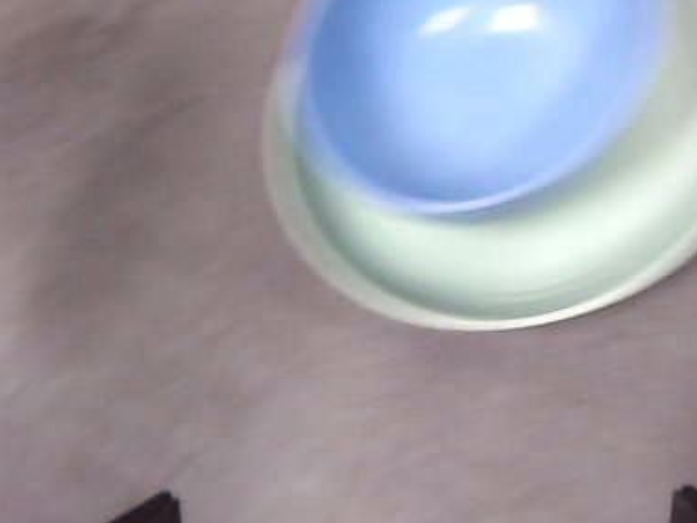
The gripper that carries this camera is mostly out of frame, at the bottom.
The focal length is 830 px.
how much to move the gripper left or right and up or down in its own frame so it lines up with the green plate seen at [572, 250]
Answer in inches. 2.3 inches right / 0.9 inches down
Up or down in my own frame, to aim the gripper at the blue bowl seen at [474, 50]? up
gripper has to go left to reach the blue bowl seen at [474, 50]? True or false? false
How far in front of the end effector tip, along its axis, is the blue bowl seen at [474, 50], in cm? 28.9 centimeters
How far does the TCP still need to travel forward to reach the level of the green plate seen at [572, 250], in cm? 21.8 centimeters
